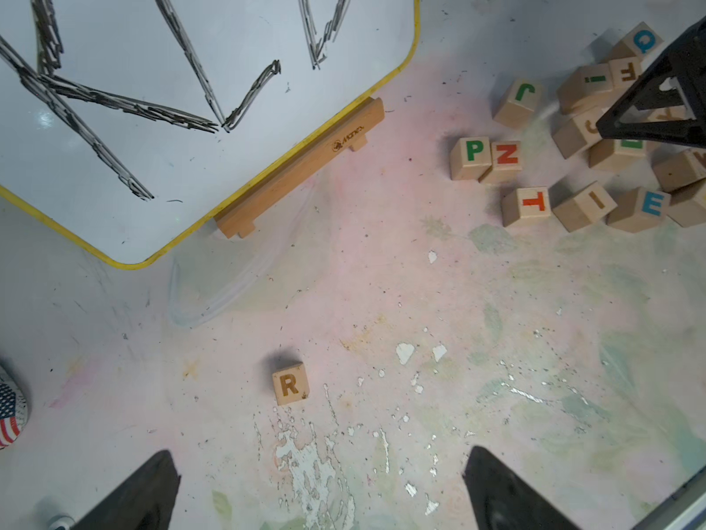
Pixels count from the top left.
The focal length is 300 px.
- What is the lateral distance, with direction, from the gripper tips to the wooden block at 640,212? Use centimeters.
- 30.4cm right
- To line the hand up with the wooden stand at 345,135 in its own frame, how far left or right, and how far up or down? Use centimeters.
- 2.4cm right, 7.8cm up
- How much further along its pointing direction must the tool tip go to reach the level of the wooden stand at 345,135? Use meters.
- 0.247m
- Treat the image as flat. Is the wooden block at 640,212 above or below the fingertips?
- above
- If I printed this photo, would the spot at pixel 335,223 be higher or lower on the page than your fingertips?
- higher
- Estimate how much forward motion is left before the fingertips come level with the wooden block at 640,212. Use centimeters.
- 21.8cm
